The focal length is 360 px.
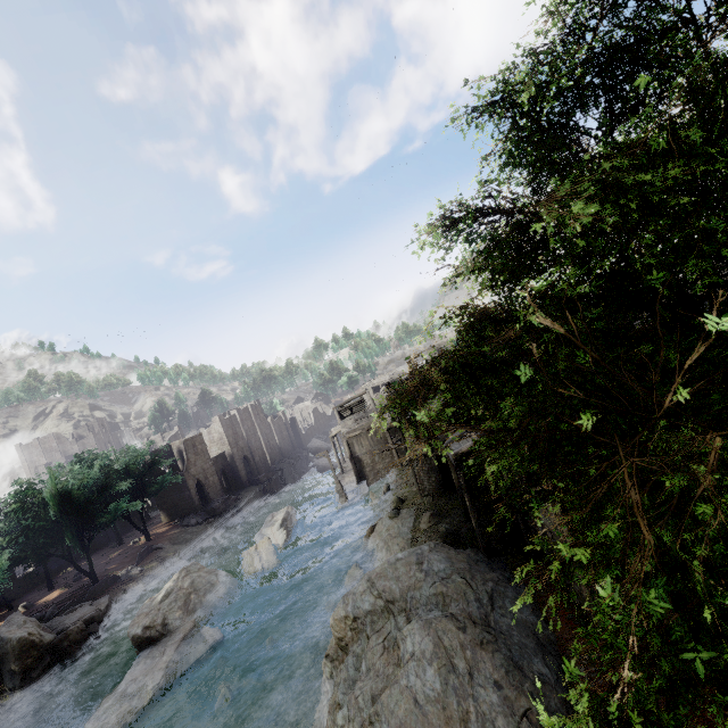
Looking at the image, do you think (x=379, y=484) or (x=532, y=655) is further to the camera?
(x=379, y=484)

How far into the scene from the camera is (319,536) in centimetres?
3309

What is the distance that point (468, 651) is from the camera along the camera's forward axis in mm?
10727

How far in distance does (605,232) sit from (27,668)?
3679 centimetres

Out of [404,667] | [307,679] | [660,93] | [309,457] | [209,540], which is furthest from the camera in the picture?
[309,457]

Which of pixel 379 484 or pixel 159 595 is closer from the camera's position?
pixel 159 595

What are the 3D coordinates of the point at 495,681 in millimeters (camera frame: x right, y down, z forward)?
(3519, 8516, 9750)

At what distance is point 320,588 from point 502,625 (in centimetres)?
1564

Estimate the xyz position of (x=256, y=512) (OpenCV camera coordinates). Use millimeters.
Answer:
(-14120, 19499, 47812)

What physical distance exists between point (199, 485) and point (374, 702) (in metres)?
52.1

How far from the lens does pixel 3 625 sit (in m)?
25.0

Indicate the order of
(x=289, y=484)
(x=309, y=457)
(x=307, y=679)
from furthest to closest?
1. (x=309, y=457)
2. (x=289, y=484)
3. (x=307, y=679)

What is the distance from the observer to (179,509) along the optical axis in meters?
49.9

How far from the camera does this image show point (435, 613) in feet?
41.3

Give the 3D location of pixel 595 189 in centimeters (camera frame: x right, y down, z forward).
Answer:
(258, -194, 405)

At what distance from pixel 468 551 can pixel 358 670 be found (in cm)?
662

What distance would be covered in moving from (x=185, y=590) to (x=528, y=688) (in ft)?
82.0

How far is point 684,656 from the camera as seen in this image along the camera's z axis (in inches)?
90.3

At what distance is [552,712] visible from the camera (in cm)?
887

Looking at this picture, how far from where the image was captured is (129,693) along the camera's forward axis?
1881cm

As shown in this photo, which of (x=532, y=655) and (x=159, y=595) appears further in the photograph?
(x=159, y=595)

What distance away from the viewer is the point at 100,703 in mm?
18797

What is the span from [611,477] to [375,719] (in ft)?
38.7
